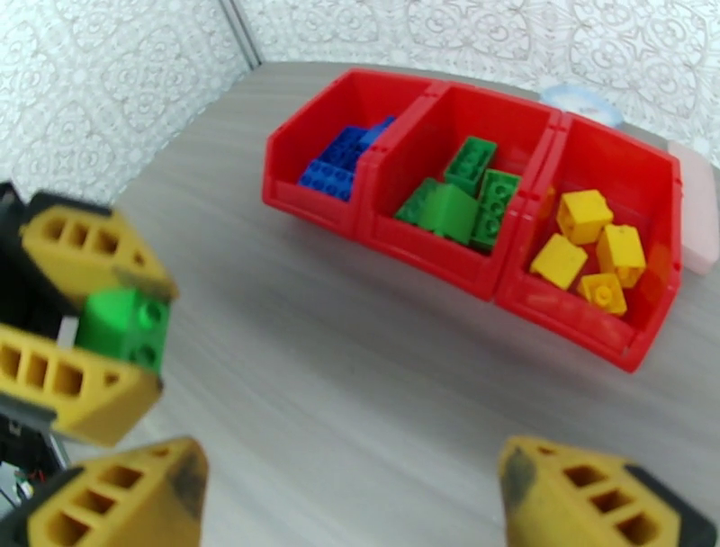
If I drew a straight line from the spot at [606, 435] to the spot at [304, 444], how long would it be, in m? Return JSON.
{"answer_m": 0.221}

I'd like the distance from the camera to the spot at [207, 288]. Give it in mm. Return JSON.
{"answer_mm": 359}

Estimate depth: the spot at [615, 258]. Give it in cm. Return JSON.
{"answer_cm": 23.0}

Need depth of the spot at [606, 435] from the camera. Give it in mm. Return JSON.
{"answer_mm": 198}

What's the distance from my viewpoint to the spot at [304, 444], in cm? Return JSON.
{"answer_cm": 25.4}

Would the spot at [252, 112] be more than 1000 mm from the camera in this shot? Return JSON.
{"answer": false}

